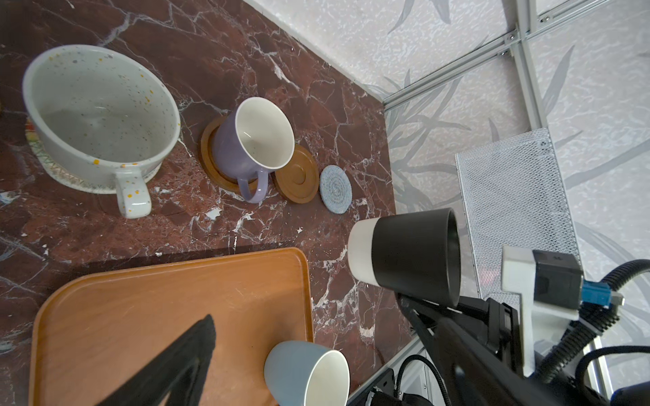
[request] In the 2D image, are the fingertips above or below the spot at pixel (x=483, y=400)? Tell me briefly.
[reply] The fingertips appear above the spot at pixel (x=483, y=400) in the 2D image.
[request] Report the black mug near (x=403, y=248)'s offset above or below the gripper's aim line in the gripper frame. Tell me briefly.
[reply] Move 4.9 cm down.
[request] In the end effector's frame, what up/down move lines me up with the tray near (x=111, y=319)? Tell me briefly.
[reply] Go 11.4 cm down.
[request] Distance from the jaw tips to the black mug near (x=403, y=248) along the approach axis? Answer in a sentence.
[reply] To be level with the black mug near (x=403, y=248), the gripper must still advance 11.6 cm.
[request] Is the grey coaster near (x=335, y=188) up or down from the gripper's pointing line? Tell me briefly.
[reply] Shift down.
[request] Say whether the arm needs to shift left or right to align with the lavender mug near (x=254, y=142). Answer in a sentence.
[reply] To bring the tool in line with the lavender mug near (x=254, y=142), nudge it left.
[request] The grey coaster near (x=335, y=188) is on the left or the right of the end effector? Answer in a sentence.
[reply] In this image, the grey coaster near (x=335, y=188) sits on the gripper's right.
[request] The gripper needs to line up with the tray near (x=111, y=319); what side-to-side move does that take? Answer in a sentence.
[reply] The TCP must translate sideways to align with the tray near (x=111, y=319), by 21.2 cm left.
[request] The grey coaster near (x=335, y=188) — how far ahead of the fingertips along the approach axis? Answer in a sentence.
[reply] In the gripper's forward direction, the gap from the tips to the grey coaster near (x=335, y=188) measures 41.0 cm.
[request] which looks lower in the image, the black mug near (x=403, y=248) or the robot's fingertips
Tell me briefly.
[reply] In the image, the robot's fingertips appear lower than the black mug near (x=403, y=248).
